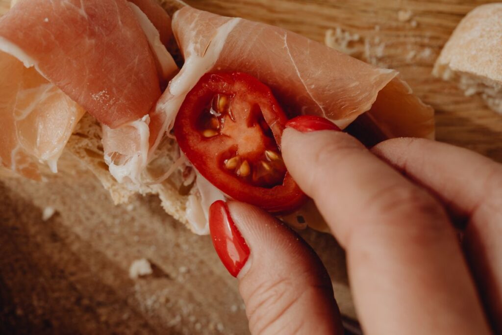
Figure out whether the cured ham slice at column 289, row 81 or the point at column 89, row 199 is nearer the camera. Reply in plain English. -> From the camera's viewpoint, the closer of the point at column 89, row 199 and the cured ham slice at column 289, row 81 is the cured ham slice at column 289, row 81.
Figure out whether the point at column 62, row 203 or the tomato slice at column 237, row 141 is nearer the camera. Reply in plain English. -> From the camera's viewpoint, the closer of the tomato slice at column 237, row 141 and the point at column 62, row 203 is the tomato slice at column 237, row 141.
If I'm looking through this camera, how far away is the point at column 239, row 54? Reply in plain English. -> The point at column 239, row 54 has a depth from the camera of 19.2cm.
